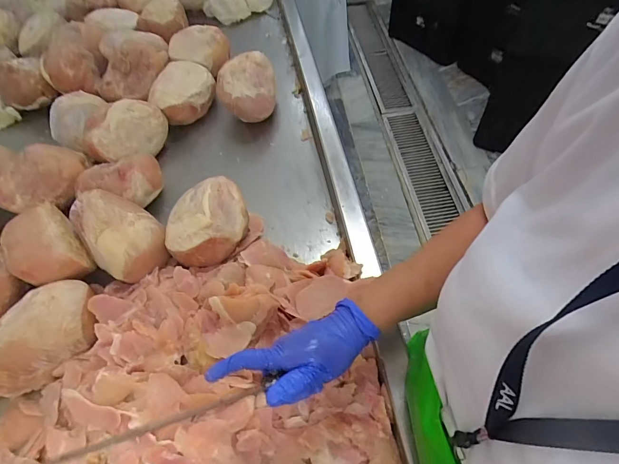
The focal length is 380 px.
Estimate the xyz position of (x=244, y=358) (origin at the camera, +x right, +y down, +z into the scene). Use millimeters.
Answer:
(-65, 126, 376)

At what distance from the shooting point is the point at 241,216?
0.593 metres

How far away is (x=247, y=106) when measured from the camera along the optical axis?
2.426 feet

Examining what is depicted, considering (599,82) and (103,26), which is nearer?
(599,82)

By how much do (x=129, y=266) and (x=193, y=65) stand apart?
0.510 m

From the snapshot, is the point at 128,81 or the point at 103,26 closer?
the point at 128,81

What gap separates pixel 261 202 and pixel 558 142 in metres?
0.530

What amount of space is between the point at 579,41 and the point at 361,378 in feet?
4.847

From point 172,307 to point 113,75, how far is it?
57.0cm

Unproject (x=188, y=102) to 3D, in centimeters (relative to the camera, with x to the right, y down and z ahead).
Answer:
(-25.3, -27.0, 78.9)

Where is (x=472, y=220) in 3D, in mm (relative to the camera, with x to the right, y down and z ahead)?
(180, -12, 415)

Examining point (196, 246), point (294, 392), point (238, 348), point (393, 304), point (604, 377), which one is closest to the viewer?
point (604, 377)

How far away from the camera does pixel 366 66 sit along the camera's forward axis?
2.278 metres

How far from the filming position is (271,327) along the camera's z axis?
51.1 cm

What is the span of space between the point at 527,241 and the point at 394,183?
1536 mm

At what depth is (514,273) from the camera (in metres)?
0.236

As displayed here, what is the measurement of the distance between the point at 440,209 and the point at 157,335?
1.391m

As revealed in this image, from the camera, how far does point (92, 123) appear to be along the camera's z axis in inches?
27.60

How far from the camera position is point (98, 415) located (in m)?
0.428

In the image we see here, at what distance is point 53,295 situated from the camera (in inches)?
20.09

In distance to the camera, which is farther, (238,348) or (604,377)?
(238,348)

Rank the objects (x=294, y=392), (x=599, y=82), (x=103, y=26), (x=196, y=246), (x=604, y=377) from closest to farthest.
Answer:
(x=604, y=377) < (x=599, y=82) < (x=294, y=392) < (x=196, y=246) < (x=103, y=26)

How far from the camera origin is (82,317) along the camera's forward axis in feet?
1.671
